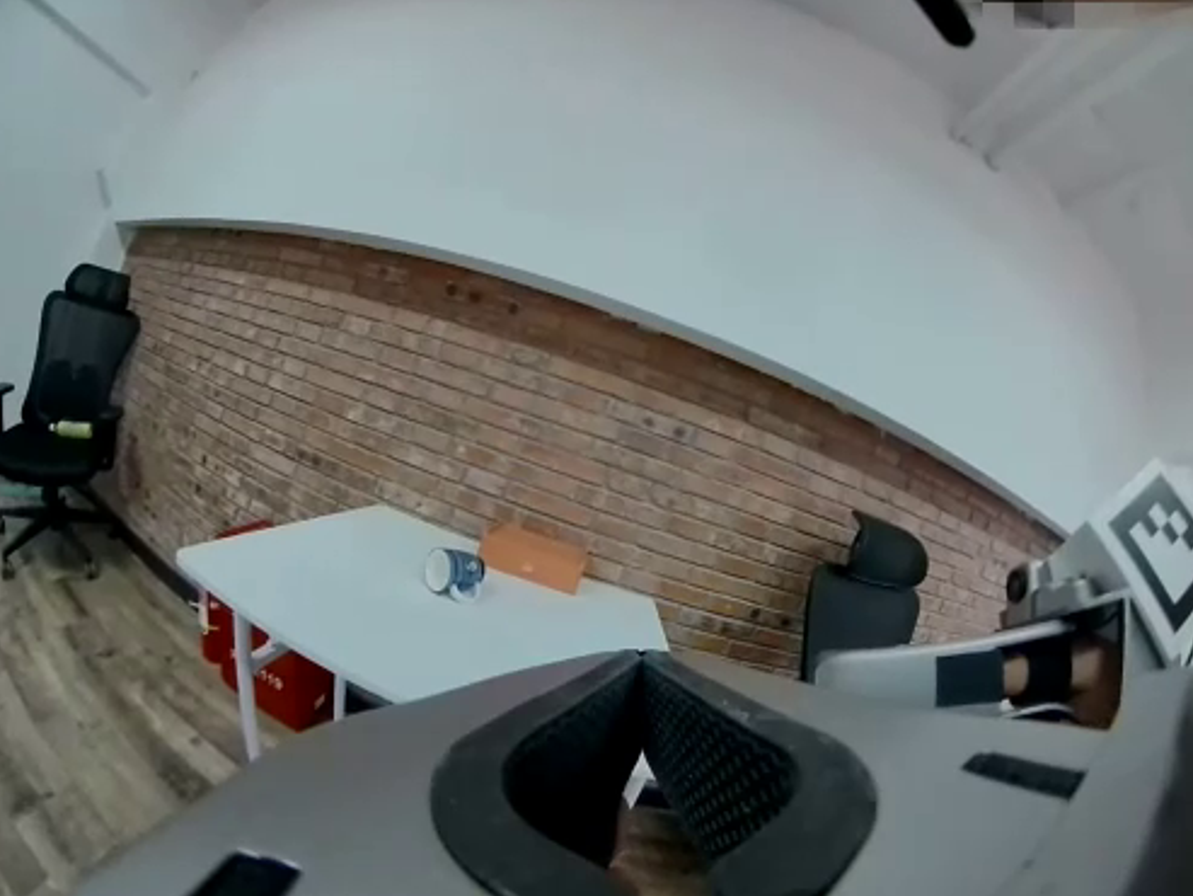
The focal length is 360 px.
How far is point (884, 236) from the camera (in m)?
0.794
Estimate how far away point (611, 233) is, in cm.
76.0
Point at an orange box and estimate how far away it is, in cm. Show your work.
Location: (519, 553)
Endpoints: (481, 541), (581, 572)
Size in the image = sqrt((581 - 481)^2 + (572 - 541)^2) = 105 px
Physical size: about 23.3 cm
Distance from the camera = focal length * physical size / size in the image = 360 * 23.3 / 105 = 79.9 cm
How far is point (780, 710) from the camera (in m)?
0.068
